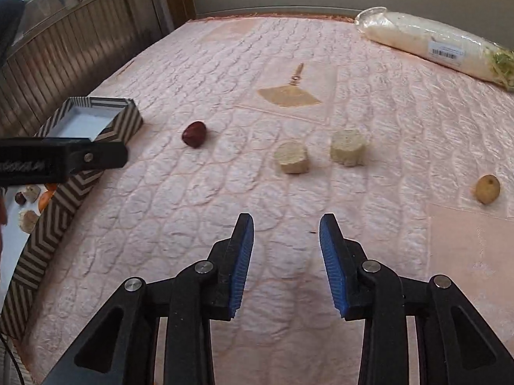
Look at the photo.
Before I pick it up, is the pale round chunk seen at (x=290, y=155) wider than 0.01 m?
Yes.
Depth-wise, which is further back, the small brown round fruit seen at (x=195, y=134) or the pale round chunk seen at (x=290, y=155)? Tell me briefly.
My answer is the small brown round fruit.
